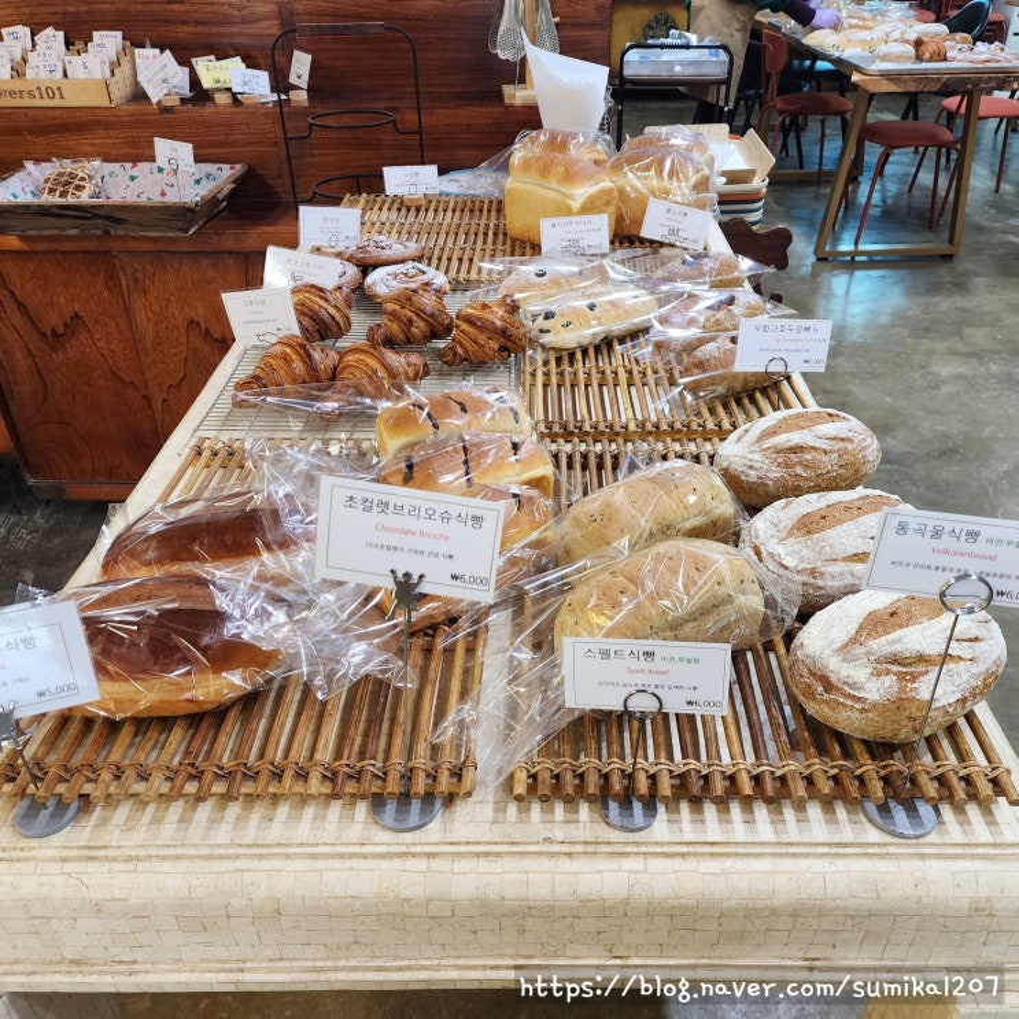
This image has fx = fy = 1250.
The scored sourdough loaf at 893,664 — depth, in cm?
95.5 centimeters

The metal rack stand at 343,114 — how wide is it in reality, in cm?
26.7 centimeters

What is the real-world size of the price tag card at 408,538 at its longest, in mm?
136 millimeters

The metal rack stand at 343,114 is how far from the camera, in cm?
216.0 centimeters

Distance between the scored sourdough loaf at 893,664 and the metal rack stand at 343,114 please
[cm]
155.9 centimeters

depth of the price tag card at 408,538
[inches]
36.6 inches

